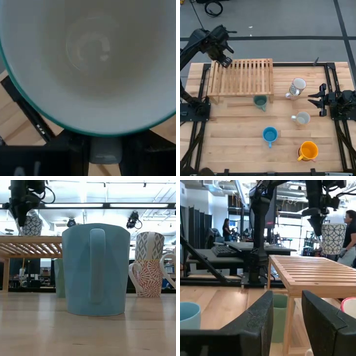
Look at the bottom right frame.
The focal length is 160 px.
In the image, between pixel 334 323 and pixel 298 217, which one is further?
pixel 298 217

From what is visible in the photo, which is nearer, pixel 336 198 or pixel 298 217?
pixel 336 198

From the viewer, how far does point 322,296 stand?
32.4 cm

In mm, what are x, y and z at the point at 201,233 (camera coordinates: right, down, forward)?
(-1126, -591, 2734)

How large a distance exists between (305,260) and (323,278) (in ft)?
0.660

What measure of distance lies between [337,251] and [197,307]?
0.488m

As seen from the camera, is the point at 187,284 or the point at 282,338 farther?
the point at 187,284

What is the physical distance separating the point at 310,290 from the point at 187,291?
0.534 metres

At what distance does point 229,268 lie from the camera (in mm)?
1088

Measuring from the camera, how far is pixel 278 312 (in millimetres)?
372

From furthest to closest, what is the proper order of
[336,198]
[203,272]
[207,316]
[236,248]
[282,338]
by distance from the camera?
[236,248] → [203,272] → [336,198] → [207,316] → [282,338]

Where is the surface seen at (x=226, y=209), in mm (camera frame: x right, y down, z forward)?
(-1125, -1590, 4345)

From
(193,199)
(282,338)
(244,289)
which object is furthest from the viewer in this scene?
(193,199)

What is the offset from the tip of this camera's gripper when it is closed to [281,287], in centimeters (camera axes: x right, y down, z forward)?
(5.3, 7.7, 66.1)

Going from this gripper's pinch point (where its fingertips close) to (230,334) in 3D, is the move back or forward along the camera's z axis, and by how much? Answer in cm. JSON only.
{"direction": "back", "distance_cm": 7.3}

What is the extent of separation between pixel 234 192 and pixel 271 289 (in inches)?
167.30

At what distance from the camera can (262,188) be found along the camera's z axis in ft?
2.190

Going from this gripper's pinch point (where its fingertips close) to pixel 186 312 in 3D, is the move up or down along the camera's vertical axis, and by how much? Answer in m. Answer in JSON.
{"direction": "down", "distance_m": 0.081}

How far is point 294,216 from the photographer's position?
4361mm

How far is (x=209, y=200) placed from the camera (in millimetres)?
4260

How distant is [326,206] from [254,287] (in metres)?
0.451

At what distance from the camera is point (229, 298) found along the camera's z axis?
1.984ft

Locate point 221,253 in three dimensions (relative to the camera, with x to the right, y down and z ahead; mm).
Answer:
(-324, -100, 1123)

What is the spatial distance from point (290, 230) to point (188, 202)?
2.782m

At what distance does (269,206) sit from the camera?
0.684m

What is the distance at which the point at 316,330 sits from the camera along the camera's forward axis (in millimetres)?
78

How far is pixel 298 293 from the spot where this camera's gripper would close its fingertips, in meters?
0.213
